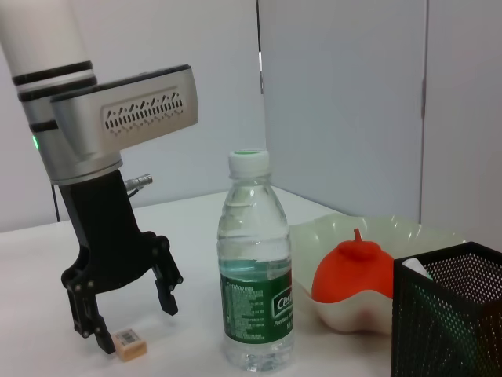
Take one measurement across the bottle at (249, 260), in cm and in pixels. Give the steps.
True size ≈ 5.7 cm
Endpoints: (218, 263), (290, 258)
Size in the image = √((290 − 218)² + (263 − 258)²) = 72 px
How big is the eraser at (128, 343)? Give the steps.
True size ≈ 2.5 cm
Endpoints: (115, 348), (142, 339)
Size in the image = √((142 − 115)² + (348 − 339)²) = 28 px
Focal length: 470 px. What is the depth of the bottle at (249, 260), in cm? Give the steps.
Distance from the camera = focal length × true size / size in the image = 470 × 5.7 / 72 = 37.2 cm
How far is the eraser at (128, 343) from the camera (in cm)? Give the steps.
Distance from the camera = focal length × true size / size in the image = 470 × 2.5 / 28 = 42.0 cm
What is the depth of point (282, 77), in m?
0.869
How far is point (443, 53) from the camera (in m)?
0.546
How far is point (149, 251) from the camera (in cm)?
40.2
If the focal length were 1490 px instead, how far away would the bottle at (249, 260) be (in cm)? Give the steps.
Distance from the camera = focal length × true size / size in the image = 1490 × 5.7 / 72 = 118.0 cm
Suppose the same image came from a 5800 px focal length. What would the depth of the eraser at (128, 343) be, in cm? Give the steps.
Distance from the camera = focal length × true size / size in the image = 5800 × 2.5 / 28 = 517.9 cm
